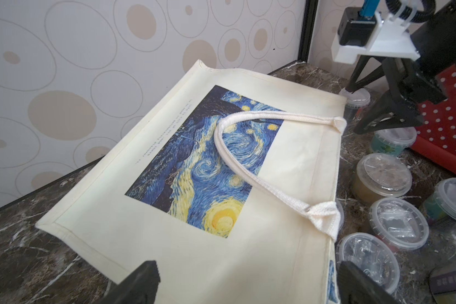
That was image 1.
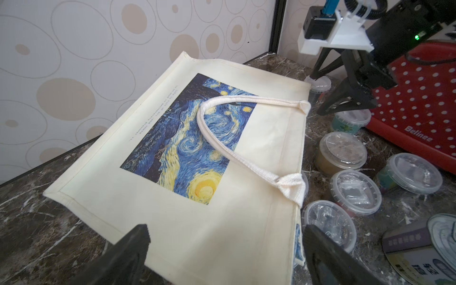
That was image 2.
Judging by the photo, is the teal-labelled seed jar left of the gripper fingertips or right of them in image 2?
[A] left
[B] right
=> [B] right
